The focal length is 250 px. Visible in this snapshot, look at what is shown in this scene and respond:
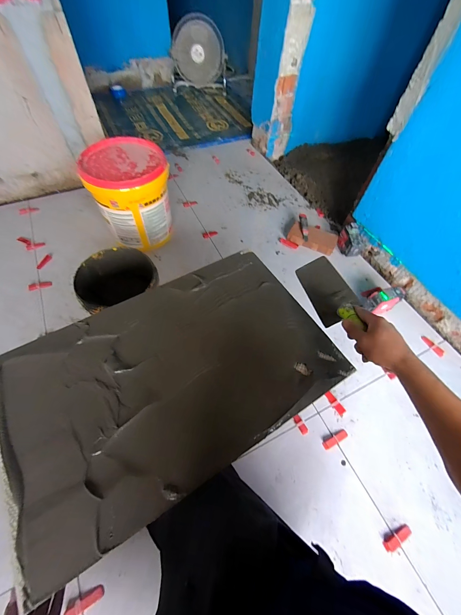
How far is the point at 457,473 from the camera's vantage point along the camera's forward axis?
34.1 centimetres

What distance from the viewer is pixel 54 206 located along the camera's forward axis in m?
1.282

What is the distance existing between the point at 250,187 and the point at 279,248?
1.626 feet

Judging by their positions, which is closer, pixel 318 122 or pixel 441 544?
pixel 441 544

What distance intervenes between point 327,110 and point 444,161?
1.144m

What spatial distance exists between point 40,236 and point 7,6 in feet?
2.539

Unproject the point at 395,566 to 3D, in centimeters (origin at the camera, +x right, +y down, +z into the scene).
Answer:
(41.9, 65.8, 64.6)

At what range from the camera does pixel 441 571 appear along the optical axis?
2.170 feet

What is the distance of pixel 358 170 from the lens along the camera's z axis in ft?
5.179

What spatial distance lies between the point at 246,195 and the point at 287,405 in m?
1.246

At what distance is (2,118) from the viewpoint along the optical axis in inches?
42.42

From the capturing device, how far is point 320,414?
2.721ft

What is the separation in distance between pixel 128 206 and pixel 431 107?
3.409 ft

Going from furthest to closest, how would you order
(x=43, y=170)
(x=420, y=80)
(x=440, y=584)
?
(x=43, y=170)
(x=420, y=80)
(x=440, y=584)

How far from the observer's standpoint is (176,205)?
1338 millimetres

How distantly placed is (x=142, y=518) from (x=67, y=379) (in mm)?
276

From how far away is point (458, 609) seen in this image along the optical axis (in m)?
0.618

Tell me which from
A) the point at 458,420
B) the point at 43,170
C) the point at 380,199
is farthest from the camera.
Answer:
the point at 43,170

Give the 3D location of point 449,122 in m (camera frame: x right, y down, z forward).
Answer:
(0.657, -0.554, 0.760)

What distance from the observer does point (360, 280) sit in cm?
115.0

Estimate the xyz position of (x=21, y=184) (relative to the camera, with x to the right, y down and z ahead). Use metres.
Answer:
(-1.065, -0.624, 1.292)

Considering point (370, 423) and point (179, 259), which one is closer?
point (370, 423)

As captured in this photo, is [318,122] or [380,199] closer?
[380,199]
